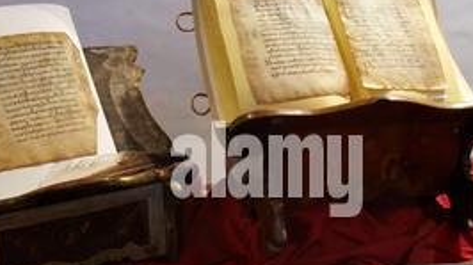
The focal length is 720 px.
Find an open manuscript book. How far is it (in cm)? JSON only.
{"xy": [320, 45], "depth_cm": 109.4}
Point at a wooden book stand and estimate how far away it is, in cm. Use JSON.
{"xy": [36, 214], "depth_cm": 93.0}
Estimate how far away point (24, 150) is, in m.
1.002
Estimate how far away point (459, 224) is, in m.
1.185
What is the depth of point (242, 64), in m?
1.059
